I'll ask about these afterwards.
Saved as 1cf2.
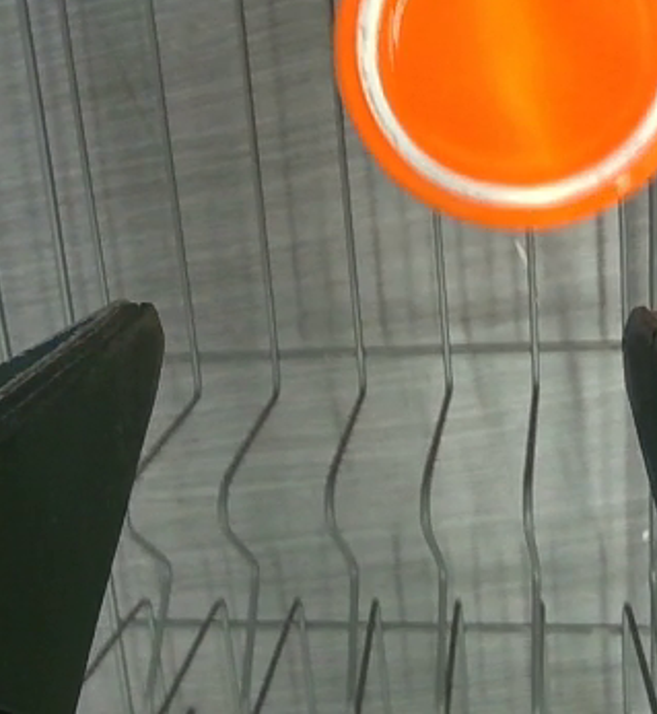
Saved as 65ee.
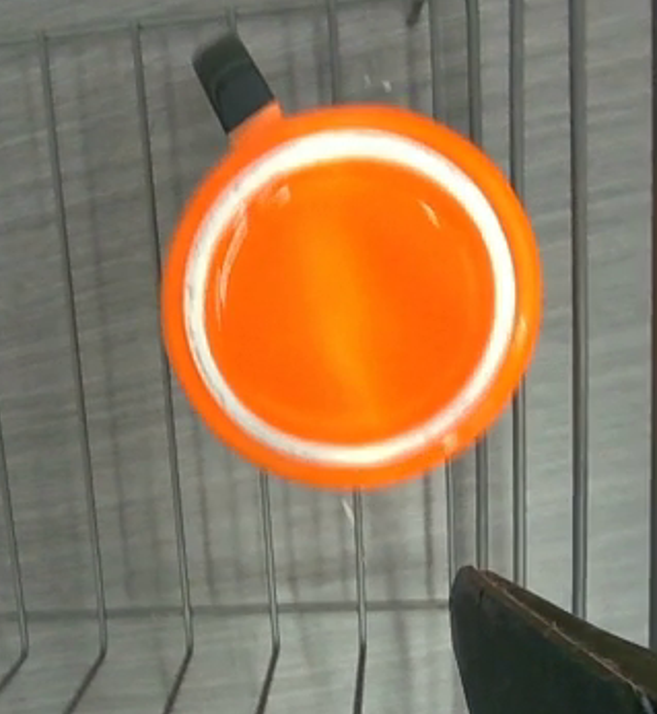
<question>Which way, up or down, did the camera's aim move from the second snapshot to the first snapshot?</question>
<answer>down</answer>
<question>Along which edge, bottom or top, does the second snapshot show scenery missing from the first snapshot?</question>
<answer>top</answer>
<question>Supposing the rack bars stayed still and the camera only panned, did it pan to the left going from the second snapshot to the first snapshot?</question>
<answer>yes</answer>
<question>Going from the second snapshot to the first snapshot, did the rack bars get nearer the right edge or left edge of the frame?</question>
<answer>right edge</answer>
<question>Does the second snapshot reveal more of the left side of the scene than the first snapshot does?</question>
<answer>no</answer>
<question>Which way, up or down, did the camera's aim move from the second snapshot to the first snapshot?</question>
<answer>down</answer>
